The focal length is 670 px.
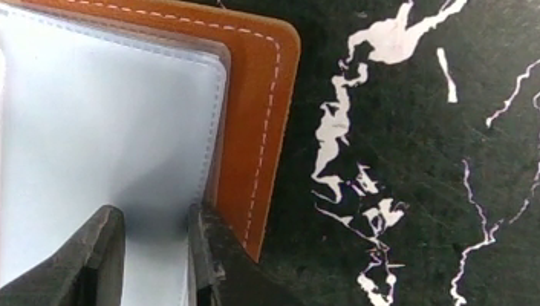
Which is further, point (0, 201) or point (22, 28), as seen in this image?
point (0, 201)

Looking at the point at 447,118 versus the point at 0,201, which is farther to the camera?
the point at 0,201

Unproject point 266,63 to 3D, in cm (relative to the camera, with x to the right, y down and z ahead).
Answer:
(-0.1, -1.7, 13.0)

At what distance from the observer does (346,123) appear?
13.7 cm

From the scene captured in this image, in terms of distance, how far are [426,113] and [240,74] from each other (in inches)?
1.44

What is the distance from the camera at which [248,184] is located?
144 millimetres

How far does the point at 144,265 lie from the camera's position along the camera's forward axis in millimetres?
156

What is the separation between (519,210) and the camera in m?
0.140

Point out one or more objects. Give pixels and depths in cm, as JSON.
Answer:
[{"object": "flat sleeve", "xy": [118, 135], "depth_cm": 14.0}, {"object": "counter", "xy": [531, 74], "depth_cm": 12.5}]

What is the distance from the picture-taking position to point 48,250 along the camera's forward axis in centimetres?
16.0

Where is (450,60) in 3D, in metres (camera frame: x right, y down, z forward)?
(0.033, -0.017, 0.126)

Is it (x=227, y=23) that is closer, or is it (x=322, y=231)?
(x=227, y=23)

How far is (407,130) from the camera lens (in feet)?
0.443

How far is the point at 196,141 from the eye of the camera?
138 millimetres

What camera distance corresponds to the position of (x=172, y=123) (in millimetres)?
137

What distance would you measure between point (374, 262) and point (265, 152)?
0.037 m

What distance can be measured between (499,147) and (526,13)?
27 millimetres

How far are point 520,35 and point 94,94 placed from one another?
8.2 centimetres
